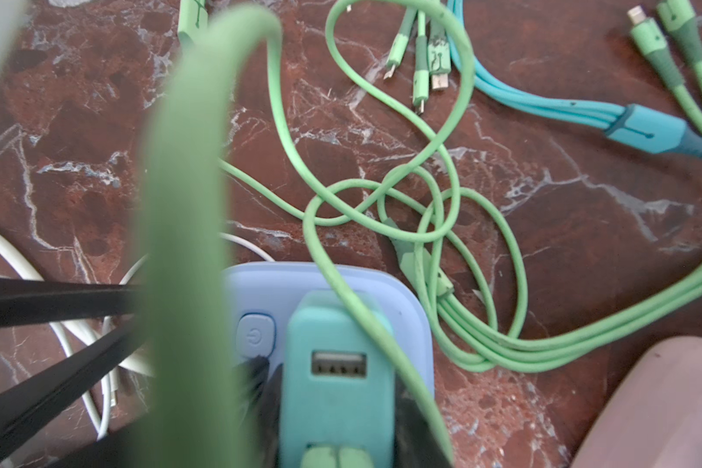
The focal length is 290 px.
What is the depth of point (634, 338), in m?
0.13
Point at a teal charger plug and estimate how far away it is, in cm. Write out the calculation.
Location: (338, 374)
Edge pixels: (283, 379), (394, 379)
Size in pixels = 394 − 283 = 111 px
Physical size ≈ 2.5 cm
Depth = focal length × physical size / size in pixels = 290 × 2.5 / 111 = 6.5 cm
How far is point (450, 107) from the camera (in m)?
0.15
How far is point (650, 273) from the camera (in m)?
0.13
